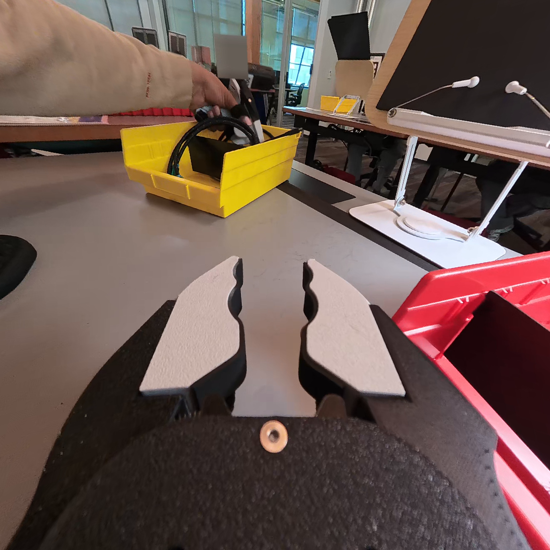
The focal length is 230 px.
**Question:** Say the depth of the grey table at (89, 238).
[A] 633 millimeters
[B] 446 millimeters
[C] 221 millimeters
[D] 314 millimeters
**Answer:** D

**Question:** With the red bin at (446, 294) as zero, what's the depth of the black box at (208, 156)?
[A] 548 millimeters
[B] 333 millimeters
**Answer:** B

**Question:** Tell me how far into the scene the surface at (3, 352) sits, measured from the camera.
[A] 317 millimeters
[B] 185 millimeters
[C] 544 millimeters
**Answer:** B

